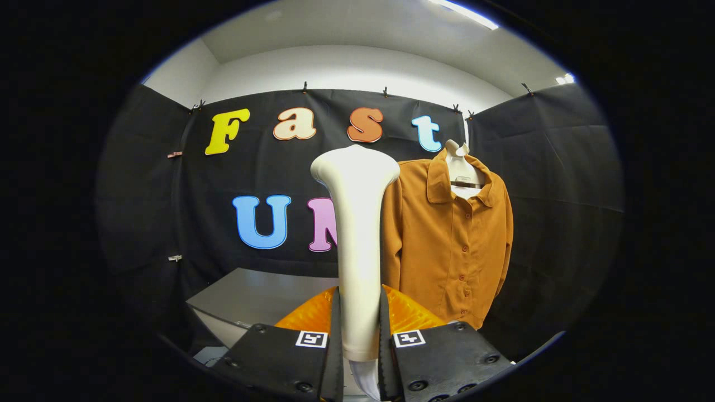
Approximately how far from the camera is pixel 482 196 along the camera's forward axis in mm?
423

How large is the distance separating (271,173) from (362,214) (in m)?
0.892

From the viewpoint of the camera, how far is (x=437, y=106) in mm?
1059

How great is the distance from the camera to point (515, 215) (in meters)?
0.741

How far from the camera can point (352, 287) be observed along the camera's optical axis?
0.114 meters

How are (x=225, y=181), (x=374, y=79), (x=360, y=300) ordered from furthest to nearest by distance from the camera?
(x=374, y=79), (x=225, y=181), (x=360, y=300)

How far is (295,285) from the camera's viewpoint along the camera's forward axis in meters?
0.528

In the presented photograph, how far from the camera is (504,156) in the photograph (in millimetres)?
818

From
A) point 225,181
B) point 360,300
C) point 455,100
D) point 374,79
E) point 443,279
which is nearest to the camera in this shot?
point 360,300

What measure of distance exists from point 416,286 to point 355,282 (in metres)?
0.360

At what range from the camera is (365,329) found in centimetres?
9.8

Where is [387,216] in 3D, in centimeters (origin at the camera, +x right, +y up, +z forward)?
(6.3, -2.3, 42.7)

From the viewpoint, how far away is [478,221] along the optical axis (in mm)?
430

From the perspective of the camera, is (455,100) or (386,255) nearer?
(386,255)

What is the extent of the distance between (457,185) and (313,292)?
1.827 ft

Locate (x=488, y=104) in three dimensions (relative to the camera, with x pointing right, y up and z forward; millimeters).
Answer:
(1266, 1187, 1175)

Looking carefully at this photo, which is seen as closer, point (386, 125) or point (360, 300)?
point (360, 300)

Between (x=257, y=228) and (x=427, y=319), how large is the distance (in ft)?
3.187

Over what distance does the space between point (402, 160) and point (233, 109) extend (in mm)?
1158

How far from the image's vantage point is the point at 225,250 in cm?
81.5

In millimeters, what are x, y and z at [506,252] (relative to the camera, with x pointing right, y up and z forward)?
(497, -170, 458)

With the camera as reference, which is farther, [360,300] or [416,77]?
[416,77]

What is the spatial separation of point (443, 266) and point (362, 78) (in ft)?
4.351
